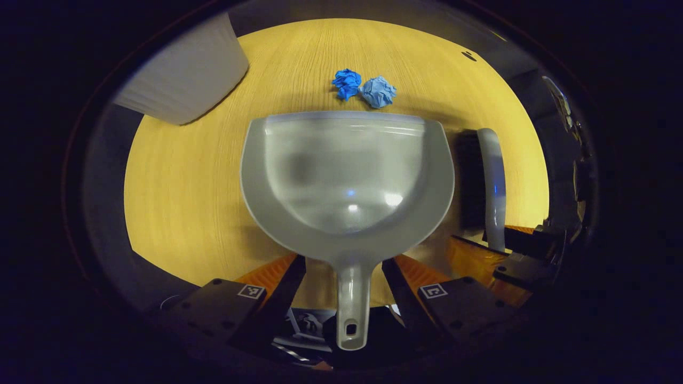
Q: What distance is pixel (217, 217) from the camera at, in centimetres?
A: 17.0
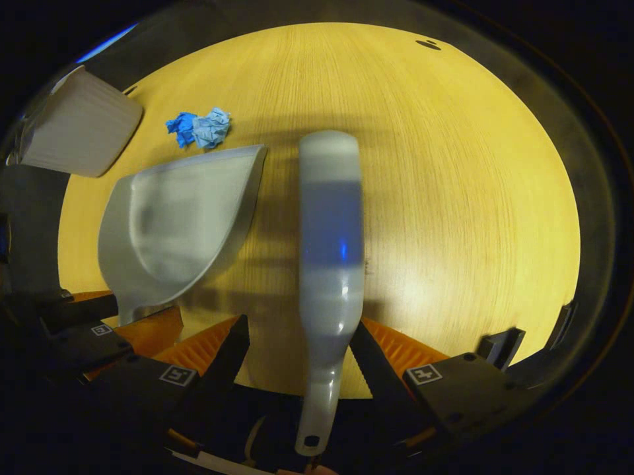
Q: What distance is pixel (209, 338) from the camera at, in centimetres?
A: 9.6
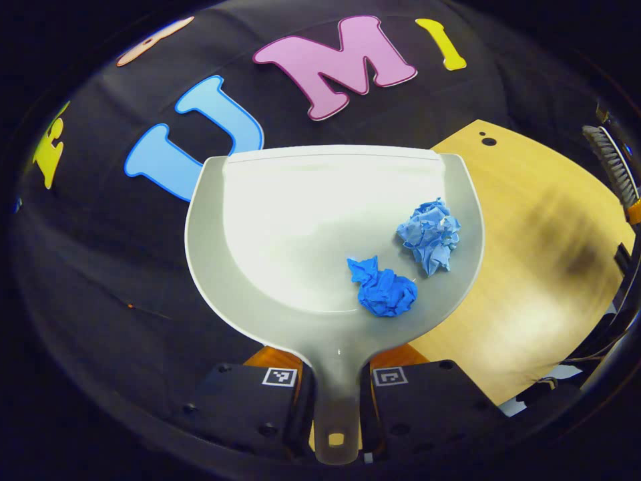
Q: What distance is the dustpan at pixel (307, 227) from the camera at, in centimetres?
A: 13.4
